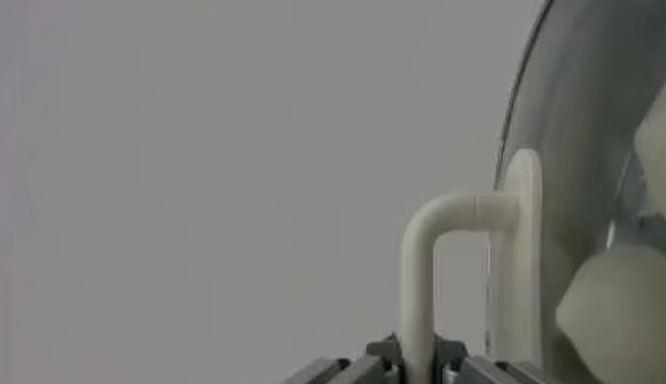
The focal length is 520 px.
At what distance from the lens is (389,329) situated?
1.720 ft

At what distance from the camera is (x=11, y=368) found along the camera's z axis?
55.1cm

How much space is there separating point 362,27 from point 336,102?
0.078m

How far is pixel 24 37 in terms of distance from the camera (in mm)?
579

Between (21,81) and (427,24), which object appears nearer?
(427,24)

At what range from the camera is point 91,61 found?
1.872 feet

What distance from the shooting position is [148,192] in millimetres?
558

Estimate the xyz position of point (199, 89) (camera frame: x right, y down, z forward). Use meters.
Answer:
(-0.134, -0.103, 0.557)

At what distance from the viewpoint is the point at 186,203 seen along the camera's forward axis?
0.553 meters

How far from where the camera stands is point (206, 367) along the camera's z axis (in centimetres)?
53.1

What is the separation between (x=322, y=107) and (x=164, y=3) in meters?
0.190

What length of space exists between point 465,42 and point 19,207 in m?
0.483

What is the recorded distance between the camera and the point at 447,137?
0.526 meters

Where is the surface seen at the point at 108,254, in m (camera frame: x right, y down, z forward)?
(-0.225, 0.064, 0.555)

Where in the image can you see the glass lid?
[630,69]

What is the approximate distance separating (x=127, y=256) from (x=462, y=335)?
1.154 feet

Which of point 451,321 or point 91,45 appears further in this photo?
point 91,45
